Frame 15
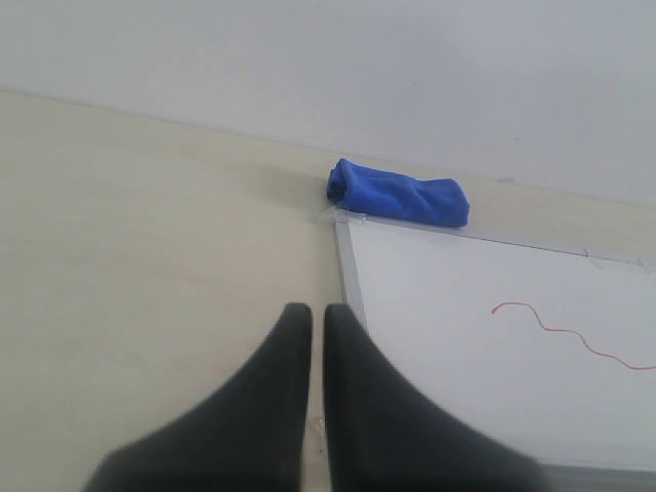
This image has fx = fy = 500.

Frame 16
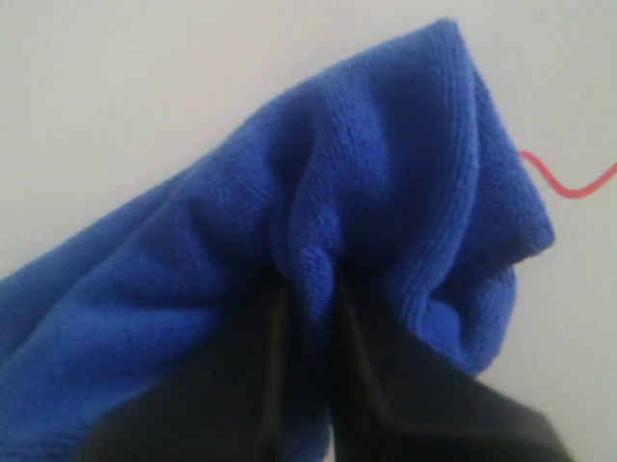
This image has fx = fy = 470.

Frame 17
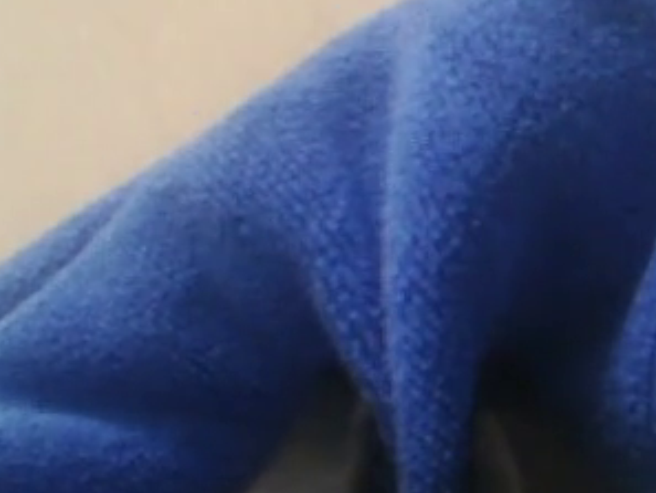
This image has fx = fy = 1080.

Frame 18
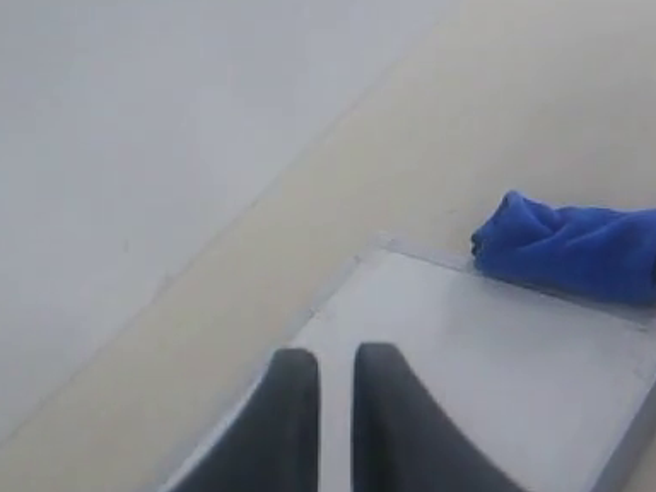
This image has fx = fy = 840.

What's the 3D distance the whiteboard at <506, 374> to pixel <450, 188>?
227 millimetres
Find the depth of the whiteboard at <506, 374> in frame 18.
597 millimetres
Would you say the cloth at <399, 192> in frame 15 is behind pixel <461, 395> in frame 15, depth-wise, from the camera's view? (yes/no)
yes
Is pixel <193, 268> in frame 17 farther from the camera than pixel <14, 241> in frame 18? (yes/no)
no
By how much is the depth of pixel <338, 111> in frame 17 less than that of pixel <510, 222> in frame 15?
506 millimetres
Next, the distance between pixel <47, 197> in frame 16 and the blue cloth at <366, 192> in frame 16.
93 millimetres
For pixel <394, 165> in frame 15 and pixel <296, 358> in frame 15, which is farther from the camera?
pixel <394, 165> in frame 15
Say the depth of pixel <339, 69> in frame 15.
607 millimetres
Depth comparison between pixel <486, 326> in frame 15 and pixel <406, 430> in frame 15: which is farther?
pixel <486, 326> in frame 15
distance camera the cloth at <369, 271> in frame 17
106 millimetres
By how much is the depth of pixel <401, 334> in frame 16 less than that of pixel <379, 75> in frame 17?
28 millimetres
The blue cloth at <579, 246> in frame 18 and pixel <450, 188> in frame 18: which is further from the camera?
pixel <450, 188> in frame 18
